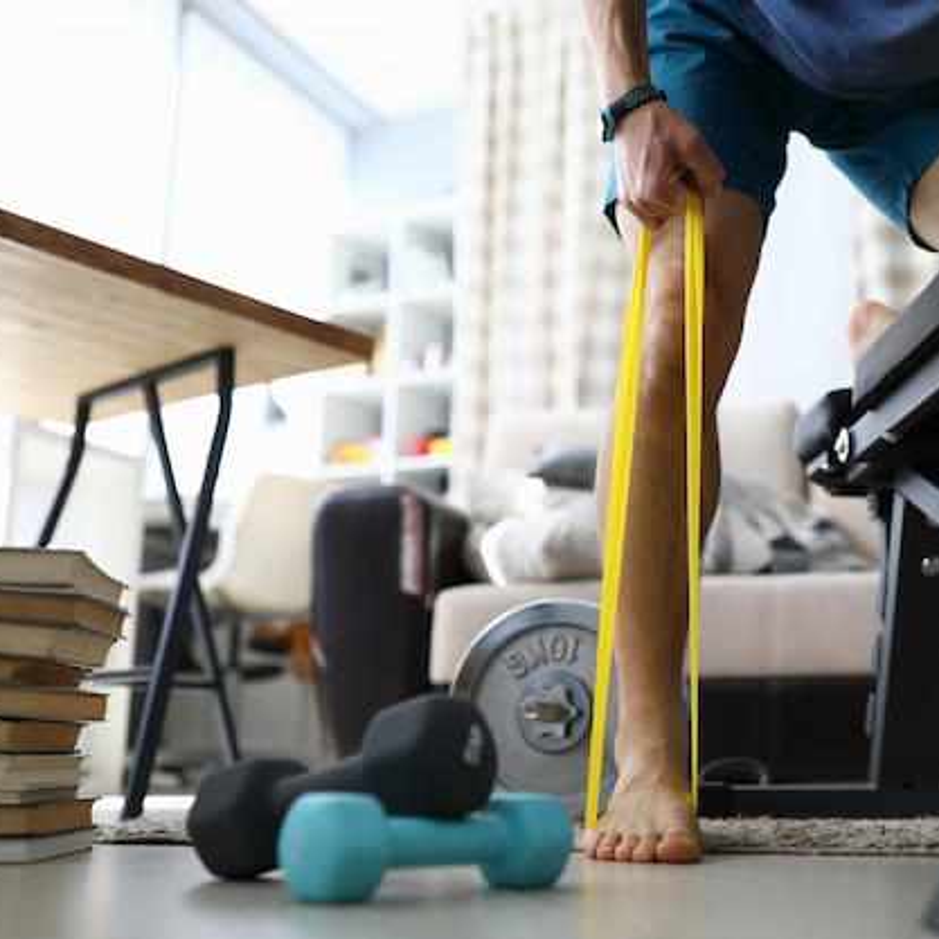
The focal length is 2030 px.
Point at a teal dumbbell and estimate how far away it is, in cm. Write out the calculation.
Location: (381, 843)
Edge pixels: (278, 850), (573, 836)
Size in the image = √((573 - 278)² + (850 - 836)²) = 295 px
Actual size ≈ 20.0 cm
Depth = focal length × actual size / size in the image = 2030 × 20.0 / 295 = 137.6 cm
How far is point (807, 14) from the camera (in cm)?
197.1
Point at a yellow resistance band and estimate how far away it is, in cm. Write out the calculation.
Location: (622, 498)
Edge pixels: (591, 827), (690, 192)
Size in the image = √((690 - 591)² + (827 - 192)²) = 643 px
Actual size ≈ 58.5 cm
Depth = focal length × actual size / size in the image = 2030 × 58.5 / 643 = 184.7 cm
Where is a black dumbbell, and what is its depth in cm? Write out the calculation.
Location: (383, 768)
Edge pixels: (190, 834), (489, 737)
Size in the image = √((489 - 190)² + (834 - 737)²) = 314 px
Actual size ≈ 21.9 cm
Depth = focal length × actual size / size in the image = 2030 × 21.9 / 314 = 141.6 cm
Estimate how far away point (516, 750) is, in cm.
228.5
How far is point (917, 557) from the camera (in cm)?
211.5
